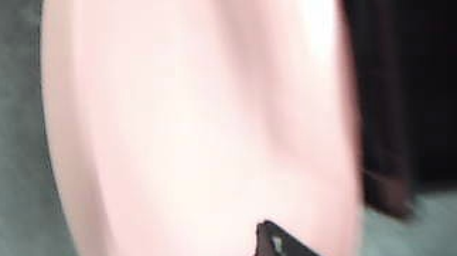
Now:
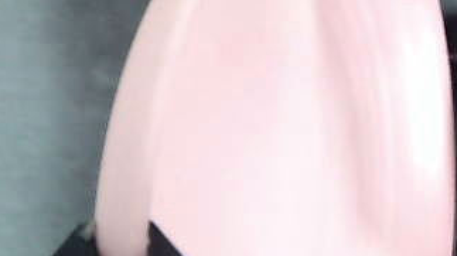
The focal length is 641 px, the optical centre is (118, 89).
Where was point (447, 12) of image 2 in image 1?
out of view
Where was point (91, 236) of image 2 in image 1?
on the gripper
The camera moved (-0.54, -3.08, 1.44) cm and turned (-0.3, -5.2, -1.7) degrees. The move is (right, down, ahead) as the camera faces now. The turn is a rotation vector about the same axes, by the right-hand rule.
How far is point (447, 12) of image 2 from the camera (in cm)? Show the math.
In image 1: out of view, so can't triangulate
Depth by eye: about 28.9 cm
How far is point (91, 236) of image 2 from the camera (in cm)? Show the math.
In image 1: it moves with the camera, so can't triangulate
Depth by eye: about 11.5 cm
